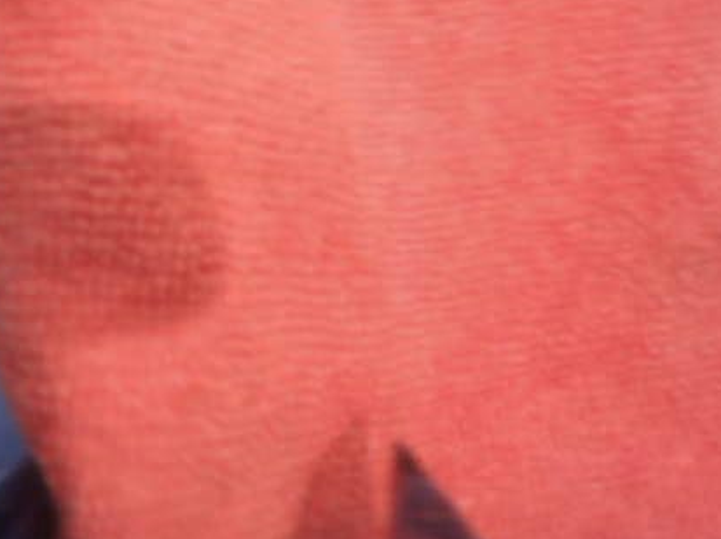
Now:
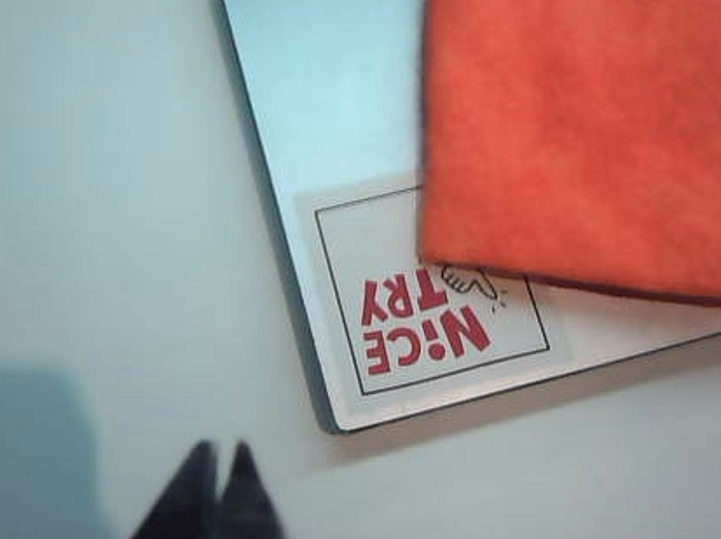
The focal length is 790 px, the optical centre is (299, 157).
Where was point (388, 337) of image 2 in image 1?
out of view
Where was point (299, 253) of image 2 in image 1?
out of view
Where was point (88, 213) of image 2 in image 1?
out of view
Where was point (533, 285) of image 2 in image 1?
out of view
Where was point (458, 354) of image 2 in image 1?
out of view
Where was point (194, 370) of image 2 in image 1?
out of view
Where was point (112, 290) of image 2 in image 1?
out of view
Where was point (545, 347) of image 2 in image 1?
out of view
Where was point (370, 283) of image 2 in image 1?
out of view
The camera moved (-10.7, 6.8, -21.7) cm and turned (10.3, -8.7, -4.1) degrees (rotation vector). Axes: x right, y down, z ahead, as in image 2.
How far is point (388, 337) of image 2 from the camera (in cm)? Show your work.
Match in image 1: out of view, so can't triangulate
Depth by eye ≈ 31.4 cm
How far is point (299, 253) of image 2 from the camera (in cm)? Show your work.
Match in image 1: out of view, so can't triangulate
Depth by eye ≈ 32.5 cm
